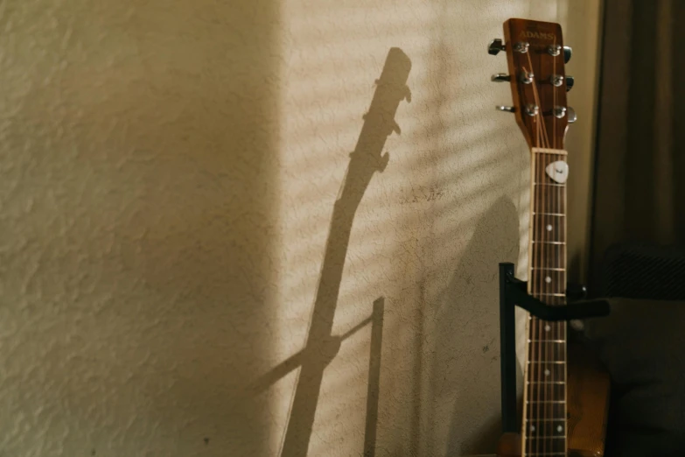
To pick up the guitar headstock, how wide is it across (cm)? 8.8
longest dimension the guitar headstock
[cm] 14.7
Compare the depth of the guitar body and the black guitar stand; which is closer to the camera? black guitar stand
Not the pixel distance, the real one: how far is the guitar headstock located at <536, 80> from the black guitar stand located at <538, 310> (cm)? 25.7
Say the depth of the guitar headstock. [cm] 101.2
